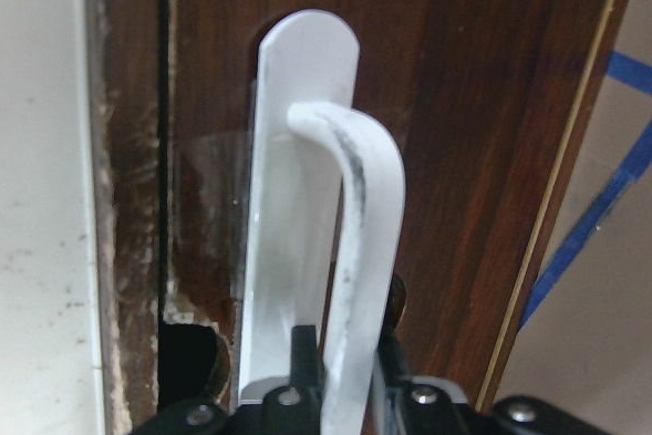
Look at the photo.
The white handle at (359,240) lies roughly 2 in from the fingertips.
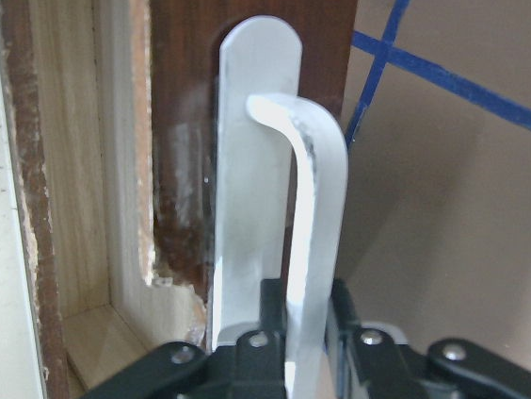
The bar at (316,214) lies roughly 2 in from the fingertips.
